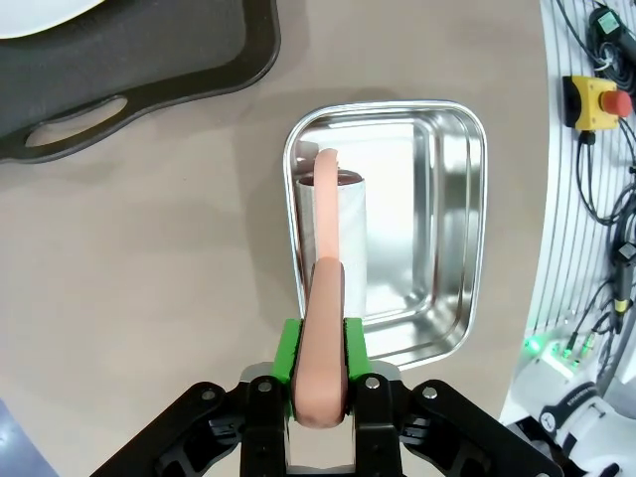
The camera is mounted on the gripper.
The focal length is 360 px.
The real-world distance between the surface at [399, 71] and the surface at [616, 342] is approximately 88 centimetres.
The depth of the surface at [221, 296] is 27 centimetres.
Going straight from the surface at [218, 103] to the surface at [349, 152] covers 10 centimetres.
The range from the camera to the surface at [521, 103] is 26 centimetres.
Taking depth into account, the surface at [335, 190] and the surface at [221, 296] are 14 centimetres apart.
